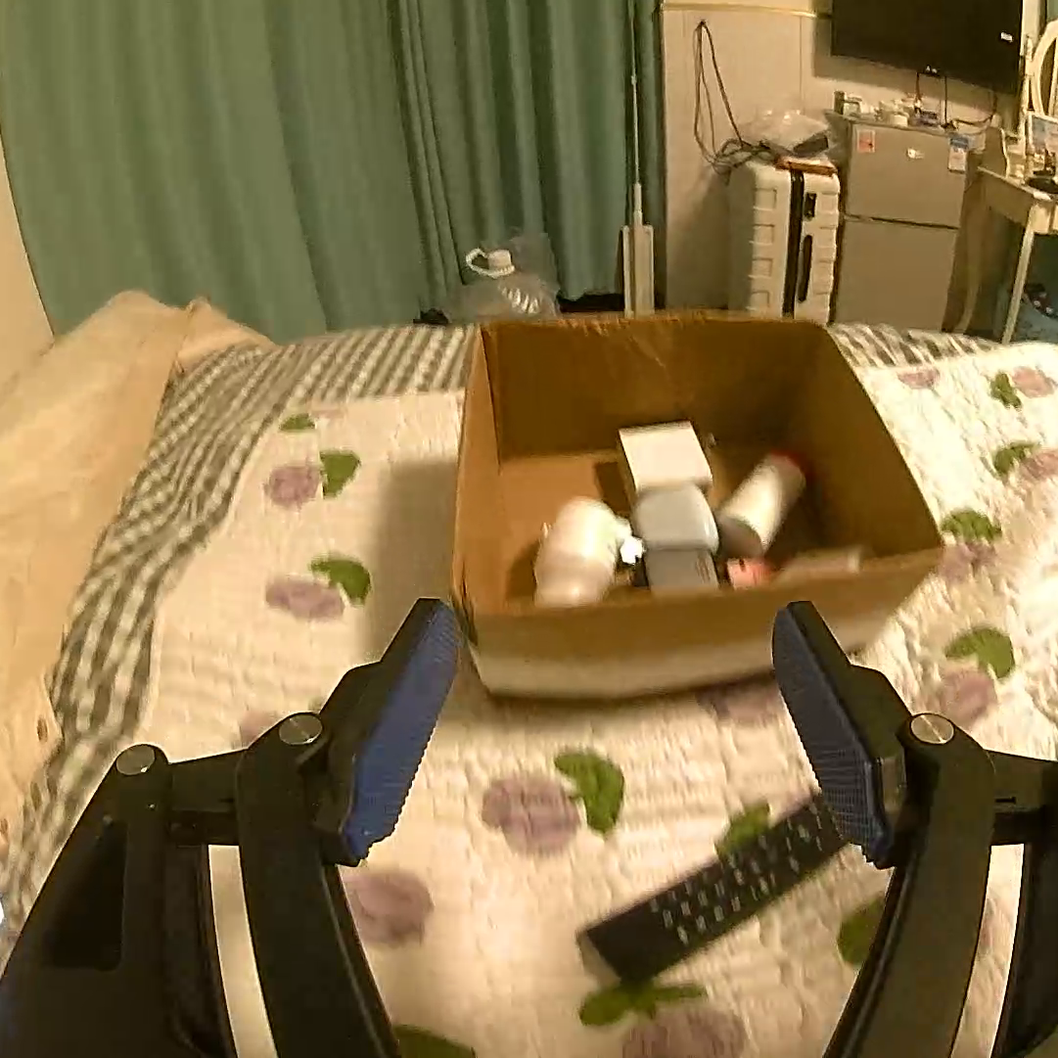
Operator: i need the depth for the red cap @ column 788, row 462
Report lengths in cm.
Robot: Close to 37.5 cm.
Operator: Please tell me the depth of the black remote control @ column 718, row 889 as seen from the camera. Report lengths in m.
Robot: Looks like 0.214 m.
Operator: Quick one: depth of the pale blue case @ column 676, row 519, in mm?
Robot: Approximately 350 mm.
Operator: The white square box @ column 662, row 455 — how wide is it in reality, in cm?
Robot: roughly 5.1 cm
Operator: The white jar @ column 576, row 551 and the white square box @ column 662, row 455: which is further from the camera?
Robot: the white square box
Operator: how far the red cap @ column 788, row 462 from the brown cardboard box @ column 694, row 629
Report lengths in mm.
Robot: Estimated: 169 mm.
